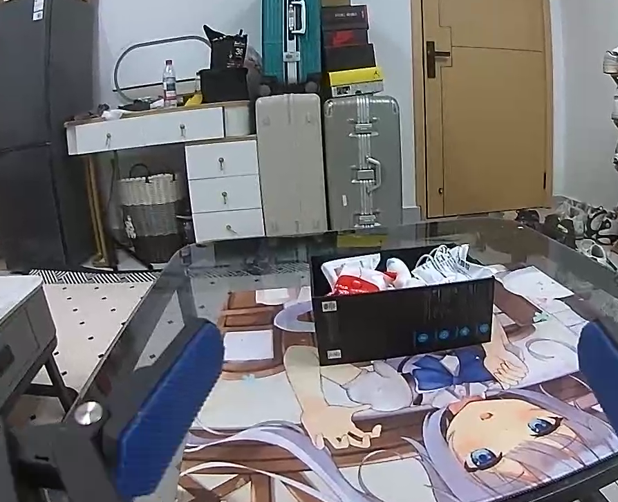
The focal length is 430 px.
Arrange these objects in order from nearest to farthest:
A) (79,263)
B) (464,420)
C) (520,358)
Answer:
1. (464,420)
2. (520,358)
3. (79,263)

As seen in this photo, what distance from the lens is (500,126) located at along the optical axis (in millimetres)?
2303

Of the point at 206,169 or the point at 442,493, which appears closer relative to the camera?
the point at 442,493

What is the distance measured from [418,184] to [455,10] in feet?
3.521

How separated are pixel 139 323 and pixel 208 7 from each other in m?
2.106

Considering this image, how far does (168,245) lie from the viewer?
206.0 centimetres

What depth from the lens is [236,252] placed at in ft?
2.528

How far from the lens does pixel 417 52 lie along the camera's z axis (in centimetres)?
215.2

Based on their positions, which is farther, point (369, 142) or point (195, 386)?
point (369, 142)

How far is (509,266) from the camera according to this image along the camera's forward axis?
57.9 centimetres

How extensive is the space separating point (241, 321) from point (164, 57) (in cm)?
205.9

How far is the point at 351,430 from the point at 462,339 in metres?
0.157

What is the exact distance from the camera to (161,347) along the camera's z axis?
464mm

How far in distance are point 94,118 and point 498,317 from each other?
6.492 ft

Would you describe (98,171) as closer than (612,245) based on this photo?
No

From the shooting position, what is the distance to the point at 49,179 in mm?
1828

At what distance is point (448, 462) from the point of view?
0.260 m

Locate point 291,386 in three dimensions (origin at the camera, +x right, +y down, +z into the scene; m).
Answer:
(-0.020, 0.122, 0.375)

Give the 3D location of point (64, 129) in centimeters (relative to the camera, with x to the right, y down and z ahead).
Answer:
(-129.3, -55.5, 187.1)

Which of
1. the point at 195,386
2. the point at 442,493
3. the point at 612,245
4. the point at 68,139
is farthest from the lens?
the point at 68,139

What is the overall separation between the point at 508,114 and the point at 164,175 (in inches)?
78.25

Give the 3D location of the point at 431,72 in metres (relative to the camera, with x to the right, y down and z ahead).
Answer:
(0.671, -1.011, 2.192)

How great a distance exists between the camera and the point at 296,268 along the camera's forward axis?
67.2 centimetres
